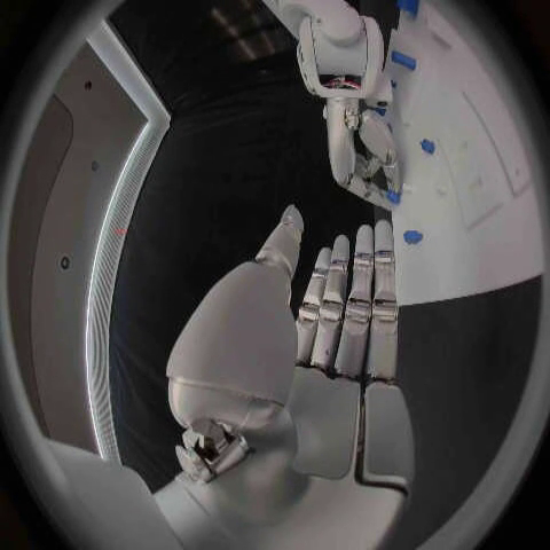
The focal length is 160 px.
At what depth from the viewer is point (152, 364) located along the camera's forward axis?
75.9 centimetres

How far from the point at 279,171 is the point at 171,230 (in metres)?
0.789

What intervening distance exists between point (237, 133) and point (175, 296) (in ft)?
3.358

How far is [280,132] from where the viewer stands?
914 mm

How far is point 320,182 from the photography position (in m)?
0.802

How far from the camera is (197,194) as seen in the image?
0.935 m

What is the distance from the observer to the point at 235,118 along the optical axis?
1025mm

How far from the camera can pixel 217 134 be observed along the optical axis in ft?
3.362

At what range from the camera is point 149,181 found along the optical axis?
1.102m

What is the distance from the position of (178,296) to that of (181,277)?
91 millimetres

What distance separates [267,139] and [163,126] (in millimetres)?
1416

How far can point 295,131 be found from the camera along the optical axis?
89.6 cm

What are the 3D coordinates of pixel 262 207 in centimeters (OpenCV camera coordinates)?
(-8.7, -29.4, 83.3)

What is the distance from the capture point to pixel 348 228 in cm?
73.1

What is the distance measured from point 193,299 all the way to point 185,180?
75.3 centimetres

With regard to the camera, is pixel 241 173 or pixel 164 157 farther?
pixel 164 157

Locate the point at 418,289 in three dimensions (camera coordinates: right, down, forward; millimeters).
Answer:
(195, 17, 167)

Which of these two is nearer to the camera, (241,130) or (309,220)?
(309,220)

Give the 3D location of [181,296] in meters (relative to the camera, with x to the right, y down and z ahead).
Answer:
(-0.574, 0.103, 0.817)

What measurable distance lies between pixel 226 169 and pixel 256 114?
1.622 feet
